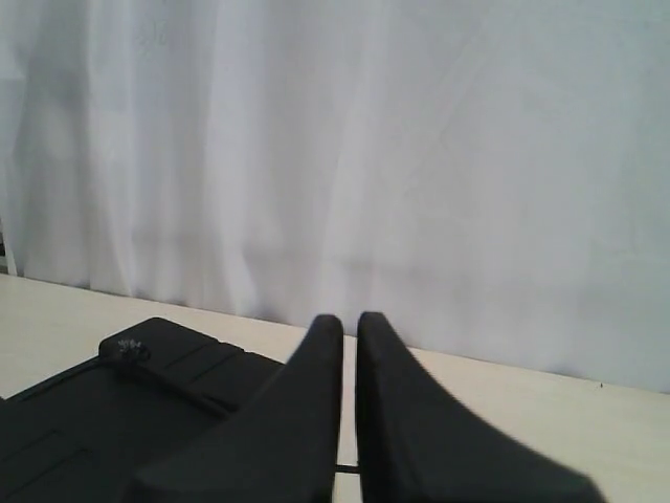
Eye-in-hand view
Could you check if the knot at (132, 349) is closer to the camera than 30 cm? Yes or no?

No.

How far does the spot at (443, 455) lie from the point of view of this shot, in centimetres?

6.0 cm.

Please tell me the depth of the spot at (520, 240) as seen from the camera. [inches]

25.7 in.

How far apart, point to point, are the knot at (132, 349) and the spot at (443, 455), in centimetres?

51.1 cm.

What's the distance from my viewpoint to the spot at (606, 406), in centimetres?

61.6 cm.

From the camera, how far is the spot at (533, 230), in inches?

25.4 in.

